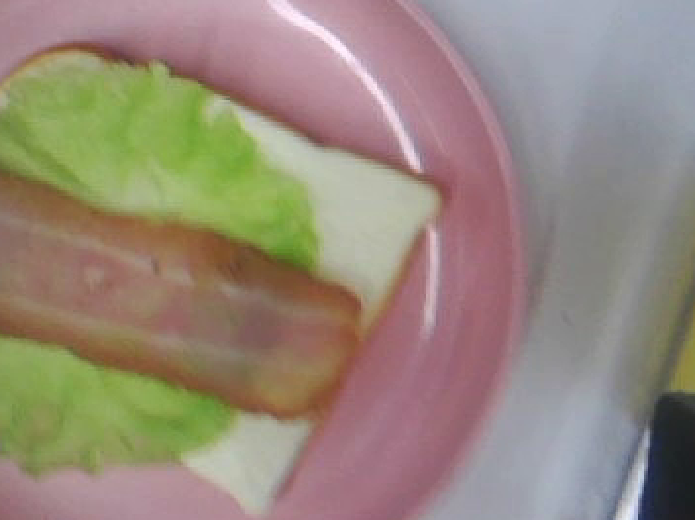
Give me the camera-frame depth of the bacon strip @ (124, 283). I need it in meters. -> 0.262 meters.
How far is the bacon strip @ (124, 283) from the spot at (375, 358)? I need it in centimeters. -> Around 7.5 centimeters.
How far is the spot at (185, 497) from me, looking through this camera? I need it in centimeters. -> Close to 28.4 centimeters.
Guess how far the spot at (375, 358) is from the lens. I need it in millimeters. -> The depth is 286 millimeters.
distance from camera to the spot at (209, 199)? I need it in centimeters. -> Close to 26.8 centimeters.
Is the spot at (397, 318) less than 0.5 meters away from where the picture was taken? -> Yes
